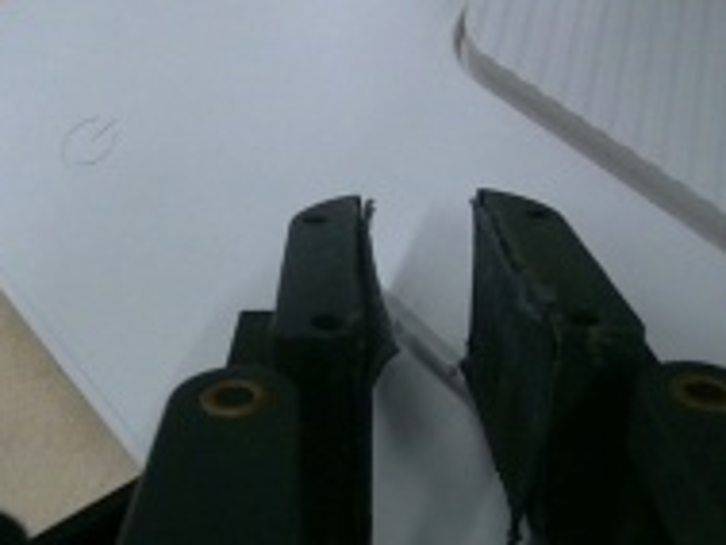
1. Can the camera see the small power symbol right now?
yep
2. In this picture, how far from the camera is the spot at pixel (386, 370)?
4.0 inches
